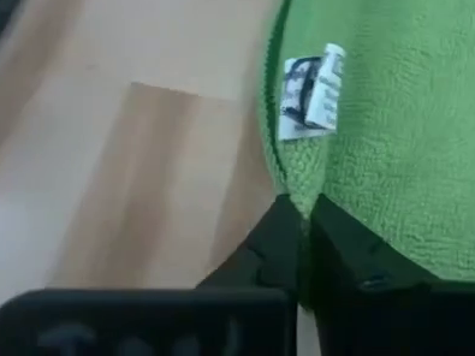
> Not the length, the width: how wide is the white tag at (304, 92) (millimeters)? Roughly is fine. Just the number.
17
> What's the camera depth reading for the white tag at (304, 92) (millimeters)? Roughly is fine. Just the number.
117
